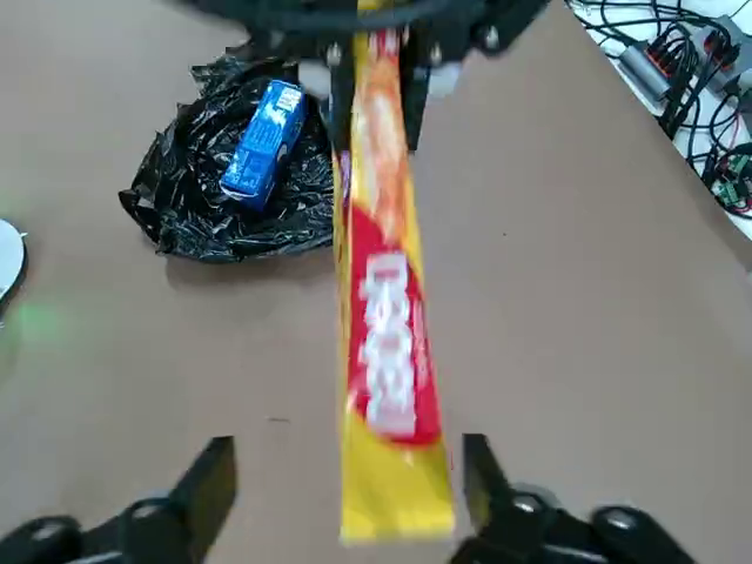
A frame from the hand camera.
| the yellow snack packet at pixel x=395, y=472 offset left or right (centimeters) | 1.4 to the right |
